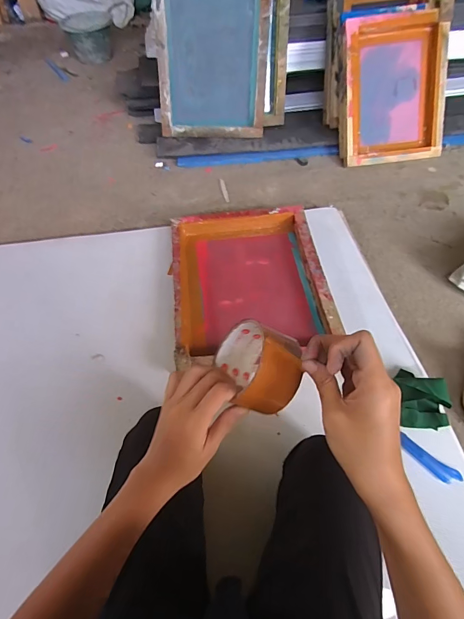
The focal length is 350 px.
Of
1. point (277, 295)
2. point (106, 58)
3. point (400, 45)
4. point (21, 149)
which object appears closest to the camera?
point (277, 295)

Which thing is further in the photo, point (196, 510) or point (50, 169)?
point (50, 169)

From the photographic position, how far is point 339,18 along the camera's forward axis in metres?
1.147

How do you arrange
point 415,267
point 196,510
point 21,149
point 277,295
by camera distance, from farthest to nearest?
1. point 21,149
2. point 415,267
3. point 277,295
4. point 196,510

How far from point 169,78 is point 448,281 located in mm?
1073

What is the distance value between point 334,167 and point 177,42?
0.658 meters

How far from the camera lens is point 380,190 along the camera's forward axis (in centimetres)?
114.0

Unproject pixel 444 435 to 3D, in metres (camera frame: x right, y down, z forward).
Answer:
(0.398, 0.237, 0.691)

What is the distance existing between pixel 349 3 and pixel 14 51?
164.4 cm

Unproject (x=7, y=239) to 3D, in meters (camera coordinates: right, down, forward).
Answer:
(-0.666, -0.206, 0.998)

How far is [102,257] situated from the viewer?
0.915 m

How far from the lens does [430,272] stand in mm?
941

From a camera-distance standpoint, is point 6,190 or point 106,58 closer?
point 6,190

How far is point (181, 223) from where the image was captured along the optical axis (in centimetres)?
95.1

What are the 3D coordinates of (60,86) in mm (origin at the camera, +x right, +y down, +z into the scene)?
(-747, -966, 1489)

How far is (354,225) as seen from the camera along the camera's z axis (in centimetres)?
104.7

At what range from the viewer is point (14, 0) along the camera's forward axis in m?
1.967

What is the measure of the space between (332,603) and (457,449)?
408 mm

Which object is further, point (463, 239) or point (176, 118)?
point (176, 118)

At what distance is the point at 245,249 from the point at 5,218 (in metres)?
0.754

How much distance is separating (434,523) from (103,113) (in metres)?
1.628

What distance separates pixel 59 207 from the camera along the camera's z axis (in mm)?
1059

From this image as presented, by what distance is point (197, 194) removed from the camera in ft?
3.751
